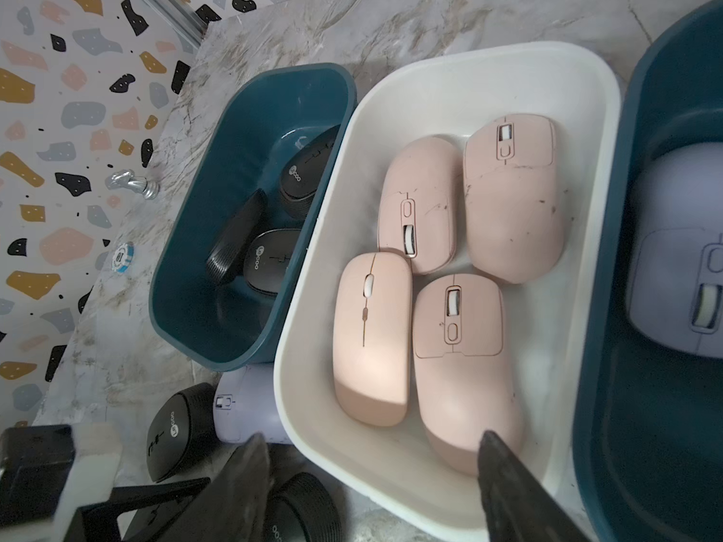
Quick one: fingertip distance to the white bin at (443, 95)? Roughly is fine.
Answer:
Roughly 22 centimetres.
what's the side-to-side gap from the fingers to the pink mouse at (462, 363)
Roughly is fine.
Answer:
About 5 centimetres to the right, I think.
Determine the axial distance between the fingertips and the peach-pink mouse at (376, 283). Roughly is fine.
Answer:
Close to 13 centimetres.
The black mouse at (270, 249) on the left side of the tool?
Answer:
yes
How far must the end effector move forward until its tips are level with the pink mouse at (462, 363)? Roughly is fine.
Answer:
8 centimetres along the approach axis.
How far forward along the gripper's pointing direction does the black mouse at (270, 249) sit relative to the gripper's fingertips? Roughly is fine.
Answer:
Around 20 centimetres forward.
aligned with the peach-pink mouse at (376, 283) within 3 centimetres?
Answer:
yes
